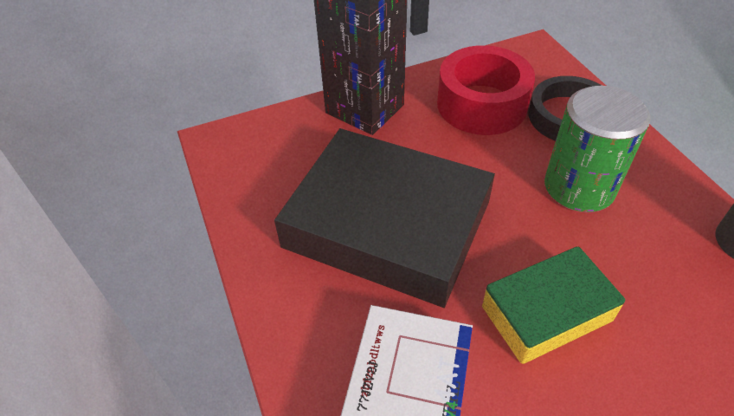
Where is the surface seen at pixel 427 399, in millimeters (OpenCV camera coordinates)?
(45, 142, 428)

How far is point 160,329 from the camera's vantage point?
144.5cm

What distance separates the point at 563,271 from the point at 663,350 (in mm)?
105

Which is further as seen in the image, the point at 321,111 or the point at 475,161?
the point at 321,111

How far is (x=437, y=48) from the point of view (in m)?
2.19

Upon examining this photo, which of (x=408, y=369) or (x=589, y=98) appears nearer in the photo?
(x=408, y=369)

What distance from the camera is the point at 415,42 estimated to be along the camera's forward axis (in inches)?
87.74

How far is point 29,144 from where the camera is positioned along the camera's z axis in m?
1.90

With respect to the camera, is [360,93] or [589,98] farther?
[360,93]

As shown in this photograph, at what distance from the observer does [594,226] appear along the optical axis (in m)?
0.58

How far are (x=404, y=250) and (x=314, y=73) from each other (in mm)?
1708

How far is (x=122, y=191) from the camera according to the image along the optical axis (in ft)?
5.75

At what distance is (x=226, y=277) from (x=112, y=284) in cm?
113.5

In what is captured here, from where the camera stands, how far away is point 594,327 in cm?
49.6

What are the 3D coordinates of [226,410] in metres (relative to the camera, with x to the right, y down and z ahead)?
(-0.321, 0.461, 1.307)

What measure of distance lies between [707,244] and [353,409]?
1.268 ft

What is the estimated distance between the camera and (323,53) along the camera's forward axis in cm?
63.2
